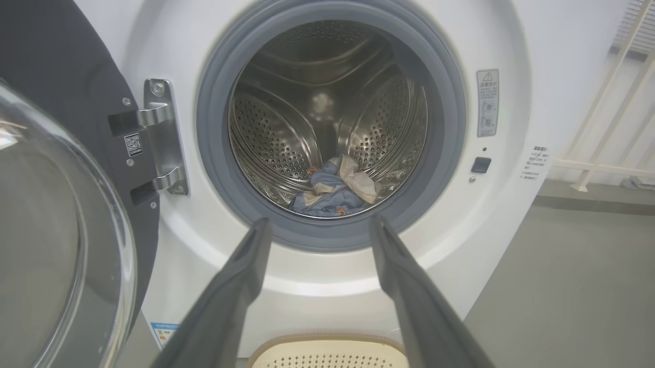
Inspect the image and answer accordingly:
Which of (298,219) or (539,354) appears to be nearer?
(298,219)

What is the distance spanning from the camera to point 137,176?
0.243 metres

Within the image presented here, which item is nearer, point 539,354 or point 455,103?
point 455,103

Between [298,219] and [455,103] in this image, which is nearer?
[455,103]

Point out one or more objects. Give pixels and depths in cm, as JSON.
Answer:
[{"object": "door", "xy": [66, 62], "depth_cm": 16.4}]

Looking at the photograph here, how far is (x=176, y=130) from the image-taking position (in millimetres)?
279

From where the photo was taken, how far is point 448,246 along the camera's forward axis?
1.272ft

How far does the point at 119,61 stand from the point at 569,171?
6.814 feet

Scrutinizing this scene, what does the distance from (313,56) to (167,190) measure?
16.99 inches

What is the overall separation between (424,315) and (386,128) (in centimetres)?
64.7

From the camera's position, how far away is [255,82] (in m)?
0.590

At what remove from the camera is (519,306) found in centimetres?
71.6

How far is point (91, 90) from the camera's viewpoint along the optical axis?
0.610 feet

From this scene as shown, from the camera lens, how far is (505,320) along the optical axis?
2.185ft

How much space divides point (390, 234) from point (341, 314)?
40.0 centimetres

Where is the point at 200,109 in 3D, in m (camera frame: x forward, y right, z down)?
(0.274, -0.143, -0.099)

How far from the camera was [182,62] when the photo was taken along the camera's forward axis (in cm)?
25.3

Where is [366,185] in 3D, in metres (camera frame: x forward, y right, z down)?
(0.498, 0.074, -0.024)
